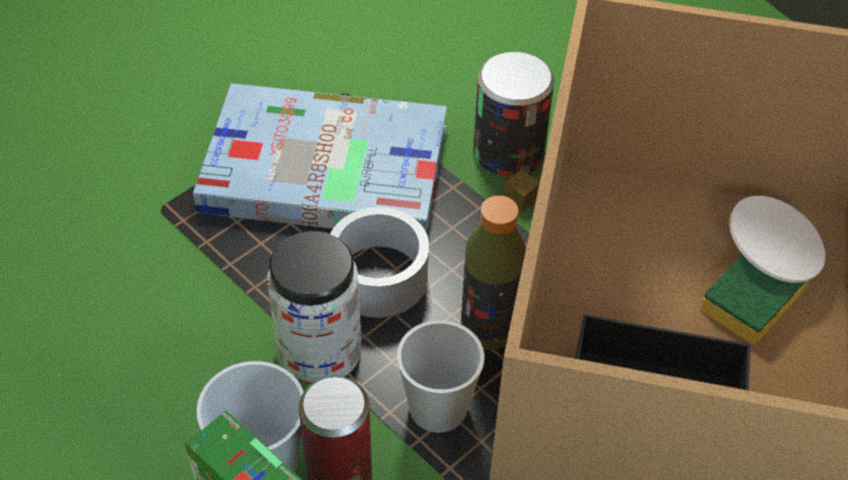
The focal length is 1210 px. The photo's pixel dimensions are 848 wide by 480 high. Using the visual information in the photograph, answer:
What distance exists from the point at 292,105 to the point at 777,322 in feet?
1.728

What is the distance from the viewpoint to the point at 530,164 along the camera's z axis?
3.982ft

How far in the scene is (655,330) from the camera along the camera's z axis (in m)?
1.038

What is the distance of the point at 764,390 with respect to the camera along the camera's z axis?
1064 mm

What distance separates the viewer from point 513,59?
3.861ft

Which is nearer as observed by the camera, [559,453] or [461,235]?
[559,453]

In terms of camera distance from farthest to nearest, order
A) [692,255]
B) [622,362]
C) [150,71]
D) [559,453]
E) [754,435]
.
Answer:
[150,71] > [692,255] > [622,362] > [559,453] > [754,435]

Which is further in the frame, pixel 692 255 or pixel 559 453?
pixel 692 255

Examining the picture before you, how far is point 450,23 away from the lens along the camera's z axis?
4.516 ft

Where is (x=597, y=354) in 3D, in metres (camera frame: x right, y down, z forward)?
(0.156, 0.103, 1.082)

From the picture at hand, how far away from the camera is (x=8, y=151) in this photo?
1240 millimetres

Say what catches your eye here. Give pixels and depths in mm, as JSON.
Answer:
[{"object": "sponge", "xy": [749, 299], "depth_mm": 1095}, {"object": "cup", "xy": [257, 405], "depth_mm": 1003}]

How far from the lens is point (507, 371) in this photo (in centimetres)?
83.5

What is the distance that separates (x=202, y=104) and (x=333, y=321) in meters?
0.397

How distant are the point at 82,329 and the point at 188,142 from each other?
9.71 inches

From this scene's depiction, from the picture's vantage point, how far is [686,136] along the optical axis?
45.89 inches

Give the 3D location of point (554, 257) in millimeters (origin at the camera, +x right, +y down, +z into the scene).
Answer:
(125, 17, 1156)

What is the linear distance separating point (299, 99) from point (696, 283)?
444mm
